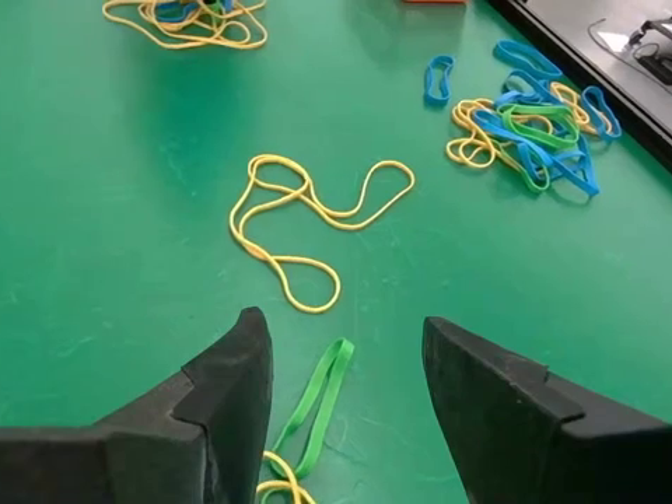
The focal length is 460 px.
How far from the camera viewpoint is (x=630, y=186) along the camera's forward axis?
1.261ft

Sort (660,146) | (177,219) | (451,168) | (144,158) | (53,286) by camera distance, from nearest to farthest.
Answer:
(53,286) < (177,219) < (144,158) < (451,168) < (660,146)

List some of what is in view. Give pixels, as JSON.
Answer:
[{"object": "green band", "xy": [318, 399]}]

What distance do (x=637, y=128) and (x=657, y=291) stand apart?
18.9 cm

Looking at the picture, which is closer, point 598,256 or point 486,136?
point 598,256

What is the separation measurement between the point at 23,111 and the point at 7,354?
183 millimetres

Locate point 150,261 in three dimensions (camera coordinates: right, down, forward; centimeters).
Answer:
(-10.5, 0.5, 24.9)

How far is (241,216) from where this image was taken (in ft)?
0.921

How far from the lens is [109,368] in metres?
0.209

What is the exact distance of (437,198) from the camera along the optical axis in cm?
32.9

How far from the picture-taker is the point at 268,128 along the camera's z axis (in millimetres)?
337

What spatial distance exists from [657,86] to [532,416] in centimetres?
305.5

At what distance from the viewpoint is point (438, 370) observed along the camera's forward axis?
3.80 inches

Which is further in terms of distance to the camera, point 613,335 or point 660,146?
point 660,146

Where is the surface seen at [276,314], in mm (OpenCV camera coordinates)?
(-33, 34, 246)

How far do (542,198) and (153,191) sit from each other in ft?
0.921

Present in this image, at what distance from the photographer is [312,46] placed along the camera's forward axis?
0.419m

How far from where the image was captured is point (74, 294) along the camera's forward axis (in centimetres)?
22.7
